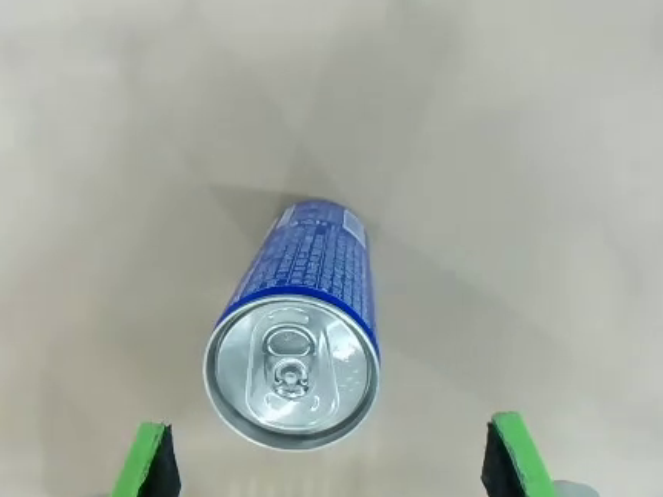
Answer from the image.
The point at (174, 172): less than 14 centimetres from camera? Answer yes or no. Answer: no
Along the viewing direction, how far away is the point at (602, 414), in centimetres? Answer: About 30.2 centimetres from the camera.
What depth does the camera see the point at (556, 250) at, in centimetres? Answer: I'd say 27.4 centimetres.
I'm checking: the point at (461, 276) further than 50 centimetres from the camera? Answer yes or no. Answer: no
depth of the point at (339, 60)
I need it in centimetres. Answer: It's about 25.2 centimetres away.
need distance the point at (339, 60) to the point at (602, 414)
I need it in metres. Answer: Approximately 0.253 metres.
